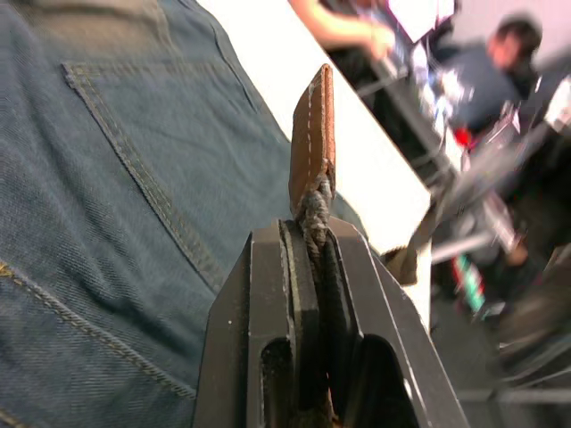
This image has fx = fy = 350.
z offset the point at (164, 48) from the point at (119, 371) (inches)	5
